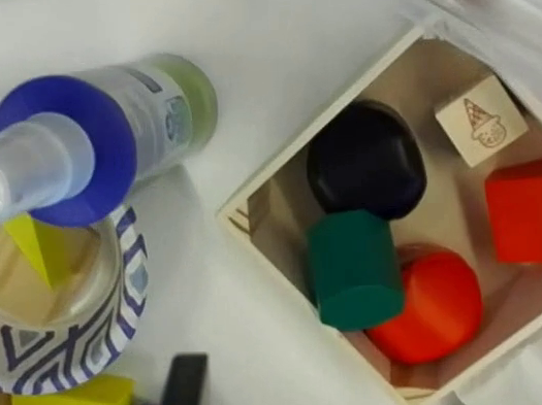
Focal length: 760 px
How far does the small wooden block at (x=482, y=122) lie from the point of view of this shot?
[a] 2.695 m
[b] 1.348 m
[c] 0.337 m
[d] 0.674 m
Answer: c
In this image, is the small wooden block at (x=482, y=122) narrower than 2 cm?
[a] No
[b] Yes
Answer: a
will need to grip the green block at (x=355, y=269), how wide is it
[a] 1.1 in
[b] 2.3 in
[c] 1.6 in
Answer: c
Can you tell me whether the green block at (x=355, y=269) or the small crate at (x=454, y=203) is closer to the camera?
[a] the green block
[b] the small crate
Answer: a
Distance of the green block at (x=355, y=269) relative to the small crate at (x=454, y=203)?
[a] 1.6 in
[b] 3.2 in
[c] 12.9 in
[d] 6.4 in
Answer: b
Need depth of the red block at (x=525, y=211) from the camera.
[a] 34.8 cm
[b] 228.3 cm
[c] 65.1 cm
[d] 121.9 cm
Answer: a
